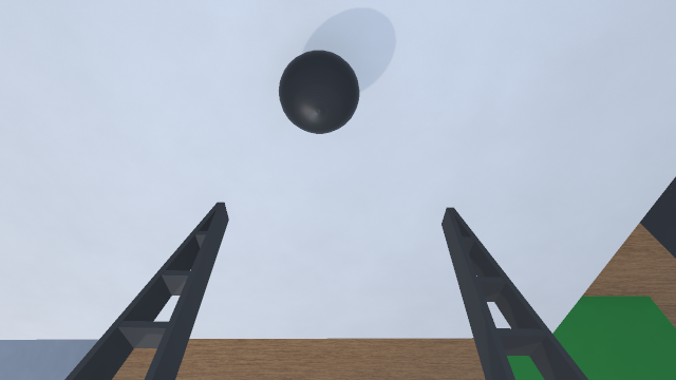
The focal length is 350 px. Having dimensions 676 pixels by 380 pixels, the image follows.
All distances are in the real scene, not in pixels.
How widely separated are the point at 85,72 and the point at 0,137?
84 mm

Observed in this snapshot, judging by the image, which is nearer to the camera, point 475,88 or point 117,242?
point 475,88

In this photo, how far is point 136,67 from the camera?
19.6cm

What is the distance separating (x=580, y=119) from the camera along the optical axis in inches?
8.69

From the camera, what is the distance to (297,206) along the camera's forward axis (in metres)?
0.263

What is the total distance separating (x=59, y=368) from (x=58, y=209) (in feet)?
4.055

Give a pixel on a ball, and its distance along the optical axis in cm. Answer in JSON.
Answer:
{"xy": [319, 92], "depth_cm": 16.4}

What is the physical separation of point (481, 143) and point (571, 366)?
17.0cm

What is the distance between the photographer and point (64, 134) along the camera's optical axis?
222 millimetres

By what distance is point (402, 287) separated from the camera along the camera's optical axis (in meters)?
0.330

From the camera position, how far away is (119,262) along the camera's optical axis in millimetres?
301

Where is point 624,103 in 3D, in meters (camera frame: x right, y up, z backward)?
(0.177, 0.053, -0.214)

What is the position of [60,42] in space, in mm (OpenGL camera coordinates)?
(-150, 80, -187)

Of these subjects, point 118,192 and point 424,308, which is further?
point 424,308

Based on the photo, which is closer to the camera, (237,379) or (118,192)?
(118,192)

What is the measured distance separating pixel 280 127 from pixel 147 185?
4.34 inches

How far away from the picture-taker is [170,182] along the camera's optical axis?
247 millimetres

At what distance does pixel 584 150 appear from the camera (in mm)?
235
